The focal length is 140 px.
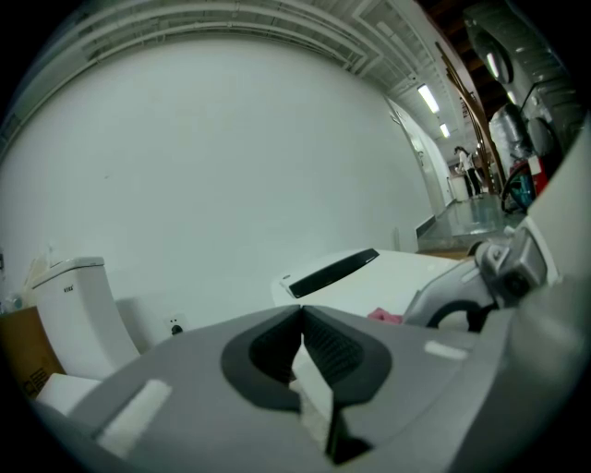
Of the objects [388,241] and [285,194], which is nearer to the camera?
[285,194]

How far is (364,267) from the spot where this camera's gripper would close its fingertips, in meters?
0.290

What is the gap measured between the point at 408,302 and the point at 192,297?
22.63 inches

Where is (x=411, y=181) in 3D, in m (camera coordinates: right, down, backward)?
(1.148, -0.550, -1.146)

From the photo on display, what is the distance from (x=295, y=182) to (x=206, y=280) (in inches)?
19.97

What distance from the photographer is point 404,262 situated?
311 millimetres

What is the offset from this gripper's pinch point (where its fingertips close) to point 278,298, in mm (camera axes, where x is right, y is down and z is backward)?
(-52, 83, -171)

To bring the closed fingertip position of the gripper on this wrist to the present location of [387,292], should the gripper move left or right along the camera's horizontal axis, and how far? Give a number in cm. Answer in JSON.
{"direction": "right", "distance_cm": 15.7}

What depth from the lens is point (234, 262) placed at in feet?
1.471

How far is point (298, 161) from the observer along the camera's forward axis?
1.961 ft

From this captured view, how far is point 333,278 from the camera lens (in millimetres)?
317

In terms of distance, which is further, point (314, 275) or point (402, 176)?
point (402, 176)

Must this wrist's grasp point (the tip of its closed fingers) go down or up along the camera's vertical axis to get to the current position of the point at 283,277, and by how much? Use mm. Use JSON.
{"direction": "down", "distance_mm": 65}

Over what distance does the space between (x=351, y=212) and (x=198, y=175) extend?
2.302 ft

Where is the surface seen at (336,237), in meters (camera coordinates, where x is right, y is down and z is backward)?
(0.173, 0.012, -0.629)

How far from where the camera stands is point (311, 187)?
60.7 centimetres

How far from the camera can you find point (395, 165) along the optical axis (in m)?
1.027

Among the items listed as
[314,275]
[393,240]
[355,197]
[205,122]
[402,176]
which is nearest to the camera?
[314,275]

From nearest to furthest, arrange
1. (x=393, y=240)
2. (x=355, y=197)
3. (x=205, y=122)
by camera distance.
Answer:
(x=205, y=122)
(x=355, y=197)
(x=393, y=240)

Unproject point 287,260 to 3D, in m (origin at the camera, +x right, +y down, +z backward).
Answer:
(-0.043, 0.098, -0.522)

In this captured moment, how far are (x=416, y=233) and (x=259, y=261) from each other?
1.306 metres

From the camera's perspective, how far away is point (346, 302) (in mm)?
229

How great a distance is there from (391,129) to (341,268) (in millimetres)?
1798

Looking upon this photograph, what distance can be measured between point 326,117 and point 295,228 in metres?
0.778

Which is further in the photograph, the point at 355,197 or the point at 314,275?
the point at 355,197

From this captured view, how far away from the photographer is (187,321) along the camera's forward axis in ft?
1.155

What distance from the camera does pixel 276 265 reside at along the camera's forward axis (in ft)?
1.653
